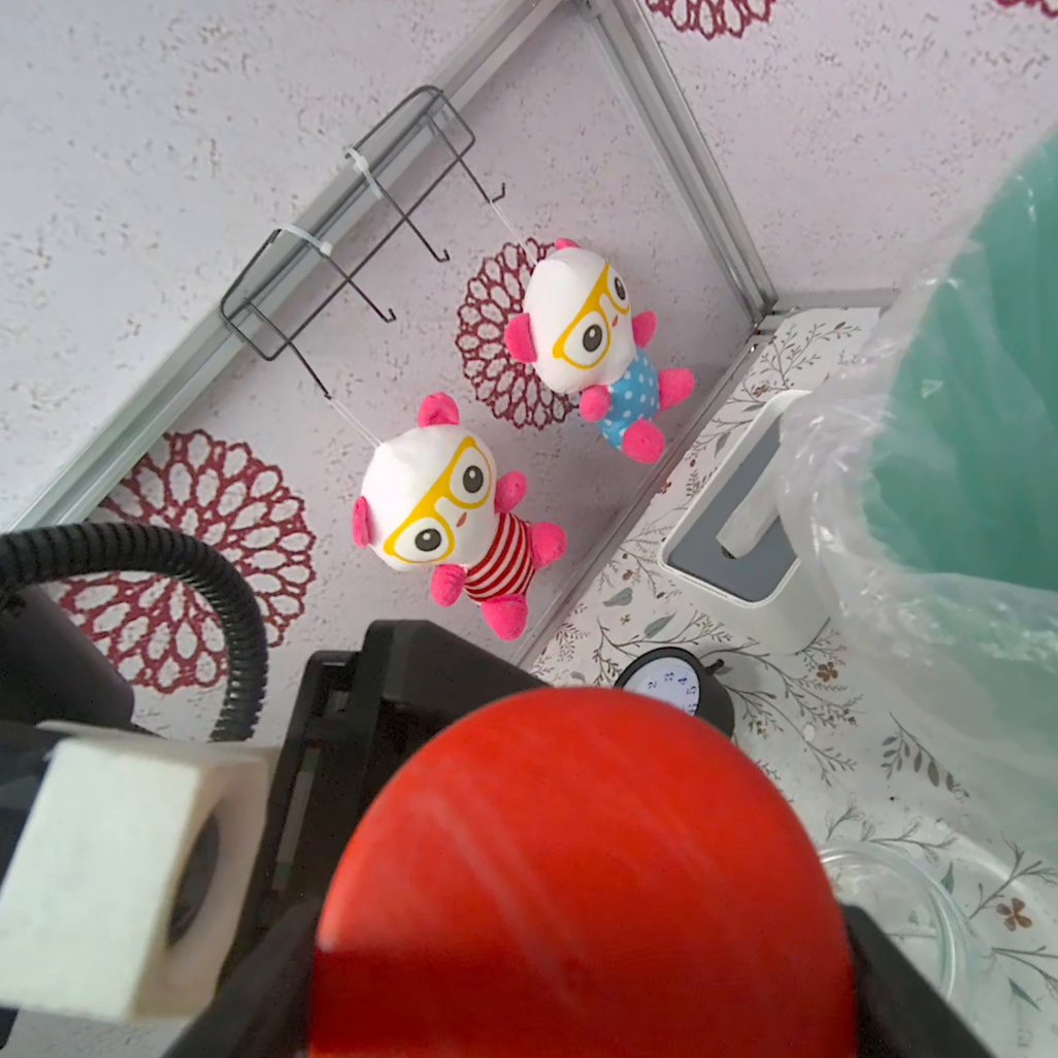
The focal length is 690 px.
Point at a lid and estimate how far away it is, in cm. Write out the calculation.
Location: (582, 978)
Edges: (319, 937), (845, 937)
Size in the image = 845 − 319 = 526 px
Physical size ≈ 5.6 cm
Distance from the camera = focal length × physical size ÷ size in the image = 690 × 5.6 ÷ 526 = 7.3 cm
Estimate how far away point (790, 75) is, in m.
0.593
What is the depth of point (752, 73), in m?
0.615
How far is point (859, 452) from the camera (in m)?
0.202
